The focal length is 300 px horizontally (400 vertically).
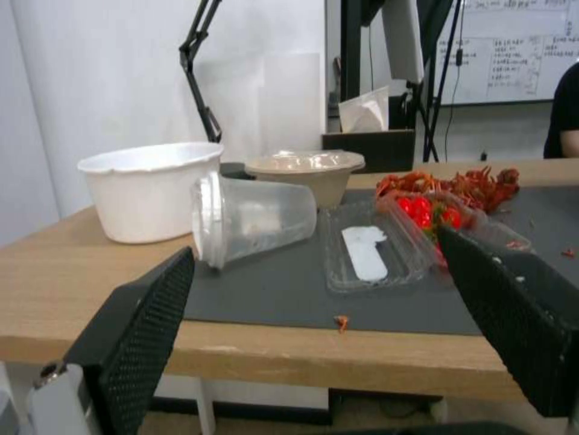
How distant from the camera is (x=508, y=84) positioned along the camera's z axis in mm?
2311

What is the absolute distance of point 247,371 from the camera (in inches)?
9.94

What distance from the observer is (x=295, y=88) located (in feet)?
2.588

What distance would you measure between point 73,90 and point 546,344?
117.4 cm

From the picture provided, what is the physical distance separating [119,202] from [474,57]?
2718 mm

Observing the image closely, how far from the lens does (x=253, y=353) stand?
0.249 m

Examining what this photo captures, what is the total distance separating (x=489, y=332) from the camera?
0.089 meters

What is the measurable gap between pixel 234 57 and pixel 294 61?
0.599 feet

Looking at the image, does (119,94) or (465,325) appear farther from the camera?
(119,94)

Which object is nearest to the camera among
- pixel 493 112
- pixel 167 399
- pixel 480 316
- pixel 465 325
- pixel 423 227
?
pixel 480 316

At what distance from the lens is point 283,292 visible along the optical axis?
0.318 meters

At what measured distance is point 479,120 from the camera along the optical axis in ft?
8.445

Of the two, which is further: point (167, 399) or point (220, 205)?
point (167, 399)

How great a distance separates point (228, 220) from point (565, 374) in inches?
12.11

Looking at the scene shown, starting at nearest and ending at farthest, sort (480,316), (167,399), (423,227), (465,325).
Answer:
(480,316), (465,325), (423,227), (167,399)

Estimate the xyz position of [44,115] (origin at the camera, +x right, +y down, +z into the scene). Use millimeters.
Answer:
(-806, -262, 944)

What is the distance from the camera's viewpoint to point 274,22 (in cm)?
79.3

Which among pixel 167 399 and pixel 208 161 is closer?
pixel 208 161

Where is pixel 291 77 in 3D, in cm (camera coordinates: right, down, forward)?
(0.4, -28.9, 78.2)

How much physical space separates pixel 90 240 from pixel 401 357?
1.632ft

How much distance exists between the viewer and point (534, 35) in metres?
2.211

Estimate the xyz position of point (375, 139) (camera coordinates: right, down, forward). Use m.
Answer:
(0.214, -0.152, 0.727)

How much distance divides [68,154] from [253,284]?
38.12 inches
